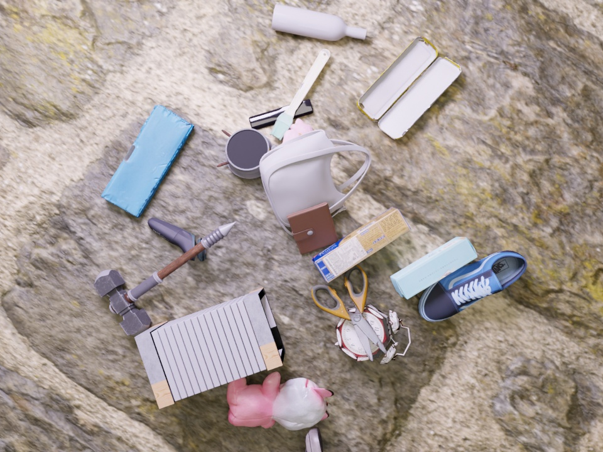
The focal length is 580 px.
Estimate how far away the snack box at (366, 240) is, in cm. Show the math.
Edge pixels: (319, 270), (403, 216)
Real span ≈ 20.8 cm
Span in the image = √((403 - 319)² + (270 - 216)²) = 100 px
Depth = focal length × real span / span in the image = 580 × 20.8 / 100 = 120.6 cm
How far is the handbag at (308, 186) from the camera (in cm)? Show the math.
Edge pixels: (267, 199), (369, 153)
Real span ≈ 22.9 cm
Span in the image = √((369 - 267)² + (199 - 153)²) = 112 px
Depth = focal length × real span / span in the image = 580 × 22.9 / 112 = 118.6 cm
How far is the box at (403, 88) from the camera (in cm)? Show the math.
Edge pixels: (446, 57), (380, 129)
Real span ≈ 20.6 cm
Span in the image = √((446 - 380)² + (129 - 57)²) = 98 px
Depth = focal length × real span / span in the image = 580 × 20.6 / 98 = 121.9 cm
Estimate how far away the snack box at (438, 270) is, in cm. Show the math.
Edge pixels: (395, 289), (471, 244)
Real span ≈ 18.4 cm
Span in the image = √((471 - 395)² + (289 - 244)²) = 88 px
Depth = focal length × real span / span in the image = 580 × 18.4 / 88 = 121.3 cm
